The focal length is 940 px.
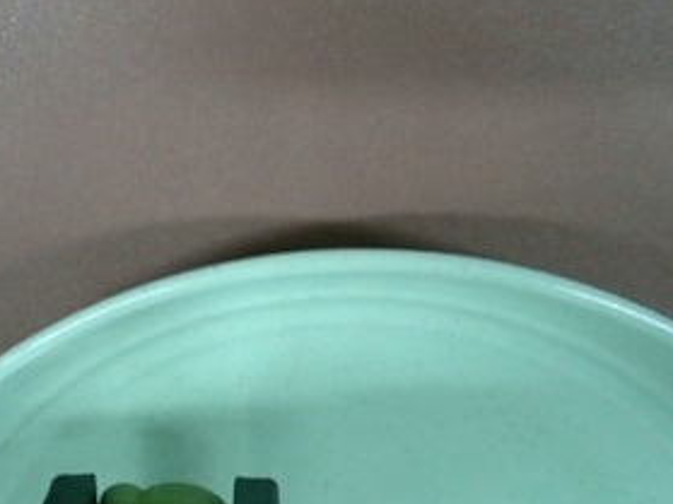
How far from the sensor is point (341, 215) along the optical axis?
0.167 m

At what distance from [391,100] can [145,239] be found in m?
0.050

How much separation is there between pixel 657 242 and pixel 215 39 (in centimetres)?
8.5

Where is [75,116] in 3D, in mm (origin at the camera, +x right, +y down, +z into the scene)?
(-46, -24, 160)

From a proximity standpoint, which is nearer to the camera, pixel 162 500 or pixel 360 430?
pixel 162 500

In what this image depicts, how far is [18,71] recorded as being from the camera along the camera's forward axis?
15.7 centimetres

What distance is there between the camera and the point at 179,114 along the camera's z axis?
16.1 centimetres

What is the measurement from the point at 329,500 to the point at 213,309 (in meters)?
0.046

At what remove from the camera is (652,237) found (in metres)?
0.171

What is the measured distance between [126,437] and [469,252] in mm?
71

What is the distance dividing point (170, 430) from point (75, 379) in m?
0.021

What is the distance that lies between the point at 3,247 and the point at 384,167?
0.071m

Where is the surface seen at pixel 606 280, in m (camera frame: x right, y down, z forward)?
(0.047, 0.005, 0.173)

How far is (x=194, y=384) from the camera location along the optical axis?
0.555 feet

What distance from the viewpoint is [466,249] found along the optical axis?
0.170 metres

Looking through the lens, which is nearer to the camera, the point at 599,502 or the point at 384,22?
the point at 384,22

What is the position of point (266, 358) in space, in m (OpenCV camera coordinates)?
(-0.013, 0.019, 0.167)

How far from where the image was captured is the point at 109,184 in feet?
0.538

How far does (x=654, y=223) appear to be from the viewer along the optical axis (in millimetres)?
170

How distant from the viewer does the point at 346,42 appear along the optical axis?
159 mm
